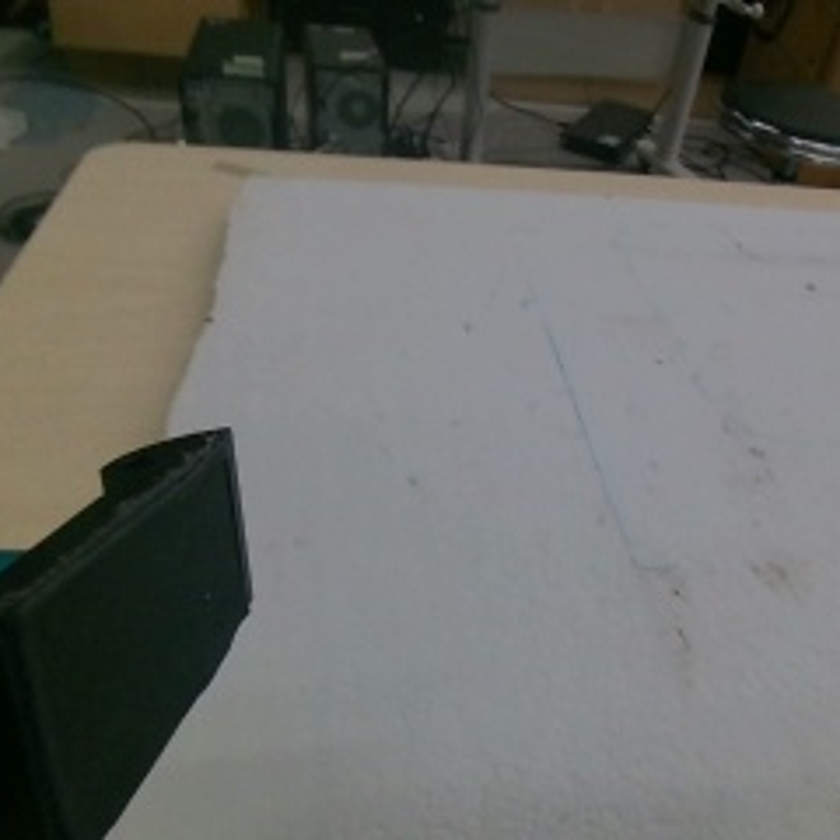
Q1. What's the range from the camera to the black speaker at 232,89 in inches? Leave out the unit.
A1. 52.0

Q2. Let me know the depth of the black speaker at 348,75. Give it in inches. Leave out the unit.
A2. 60.9

